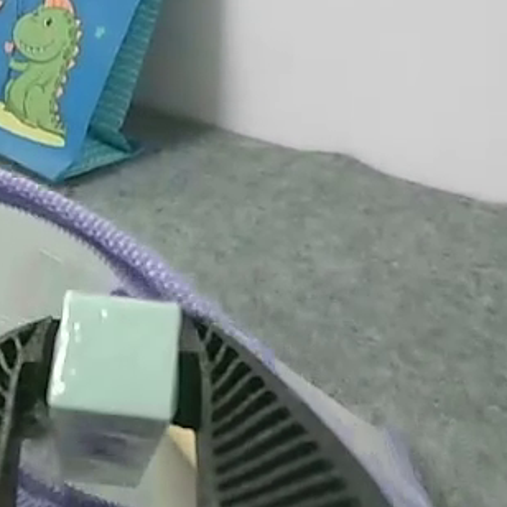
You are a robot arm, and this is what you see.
width of the small pale-green eraser box @ 114,379 ... 0.020 m
range to the small pale-green eraser box @ 114,379 ... 0.114 m
